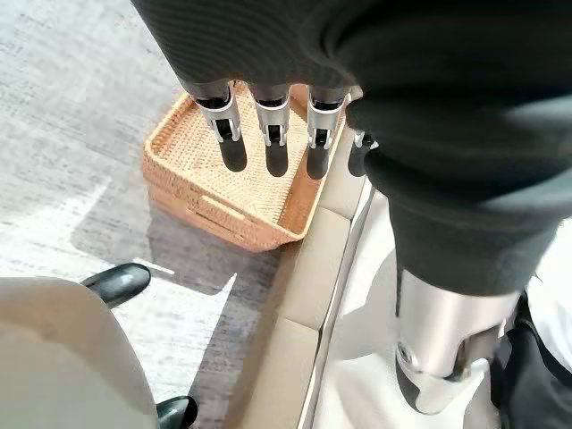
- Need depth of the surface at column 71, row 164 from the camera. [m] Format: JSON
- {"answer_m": 0.527}
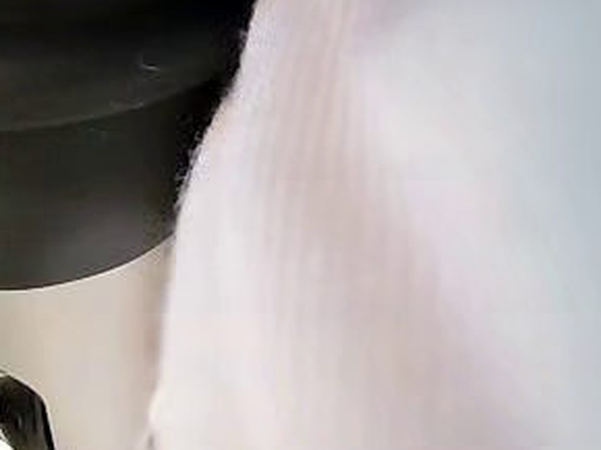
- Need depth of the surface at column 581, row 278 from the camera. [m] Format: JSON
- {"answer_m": 0.081}
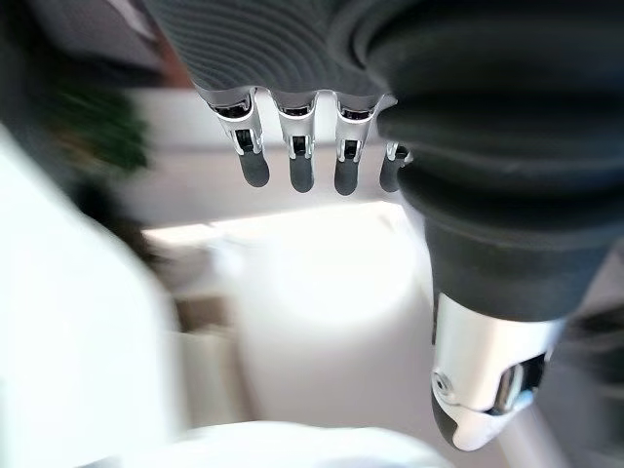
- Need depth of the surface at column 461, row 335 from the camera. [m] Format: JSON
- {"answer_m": 0.069}
